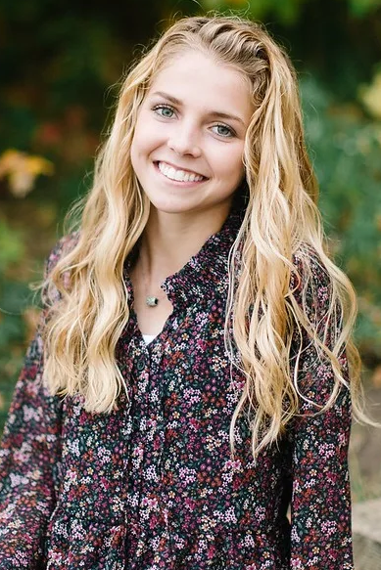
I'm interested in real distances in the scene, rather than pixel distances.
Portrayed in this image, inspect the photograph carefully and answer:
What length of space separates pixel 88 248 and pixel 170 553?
654 mm

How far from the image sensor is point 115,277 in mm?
1968

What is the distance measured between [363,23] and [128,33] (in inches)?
71.7

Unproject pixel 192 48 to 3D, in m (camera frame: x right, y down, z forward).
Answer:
(0.00, -0.48, 1.89)

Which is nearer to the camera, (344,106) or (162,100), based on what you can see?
(162,100)

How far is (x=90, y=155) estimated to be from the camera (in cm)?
579

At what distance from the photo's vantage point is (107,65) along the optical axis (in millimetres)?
5970

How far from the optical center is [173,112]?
188cm

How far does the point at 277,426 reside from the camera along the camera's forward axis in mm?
1800

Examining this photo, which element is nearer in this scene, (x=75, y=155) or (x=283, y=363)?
(x=283, y=363)

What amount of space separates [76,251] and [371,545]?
3.33 feet

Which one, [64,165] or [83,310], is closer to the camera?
[83,310]

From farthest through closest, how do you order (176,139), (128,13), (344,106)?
(128,13) → (344,106) → (176,139)

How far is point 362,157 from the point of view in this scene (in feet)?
14.5

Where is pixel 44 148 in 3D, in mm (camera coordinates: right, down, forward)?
(-902, -846, 5774)

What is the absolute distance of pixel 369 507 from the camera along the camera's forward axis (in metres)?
2.49

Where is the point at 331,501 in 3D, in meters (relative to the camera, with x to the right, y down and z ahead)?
(0.27, 0.41, 1.82)

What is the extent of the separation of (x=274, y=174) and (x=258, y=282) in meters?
0.22

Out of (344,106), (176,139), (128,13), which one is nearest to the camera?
(176,139)

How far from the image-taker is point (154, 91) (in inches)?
74.5

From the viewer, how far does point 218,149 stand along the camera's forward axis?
1851 mm

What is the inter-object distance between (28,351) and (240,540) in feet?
2.02

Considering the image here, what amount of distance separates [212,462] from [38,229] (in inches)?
147
